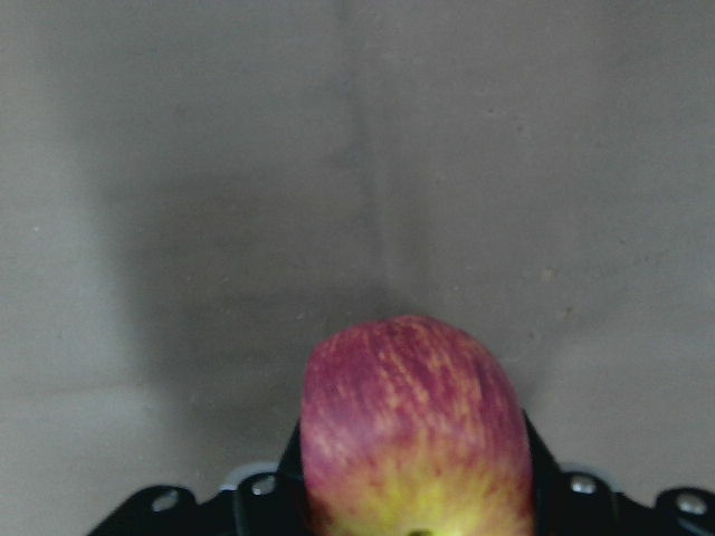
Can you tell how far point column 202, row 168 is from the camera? Its depth is about 5.8 inches.
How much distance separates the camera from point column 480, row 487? About 4.1 inches from the camera.
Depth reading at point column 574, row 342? Maybe 6.4 inches.
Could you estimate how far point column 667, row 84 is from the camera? Close to 5.3 inches.
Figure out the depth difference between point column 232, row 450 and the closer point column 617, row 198 Just about 1.4 inches.
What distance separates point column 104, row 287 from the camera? Point column 104, row 287 sits about 6.4 inches away.
